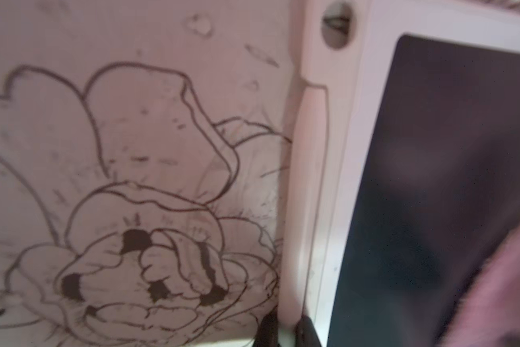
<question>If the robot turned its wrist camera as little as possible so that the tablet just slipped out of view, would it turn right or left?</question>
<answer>left</answer>
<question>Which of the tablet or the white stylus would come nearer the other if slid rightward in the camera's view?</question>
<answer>the white stylus</answer>
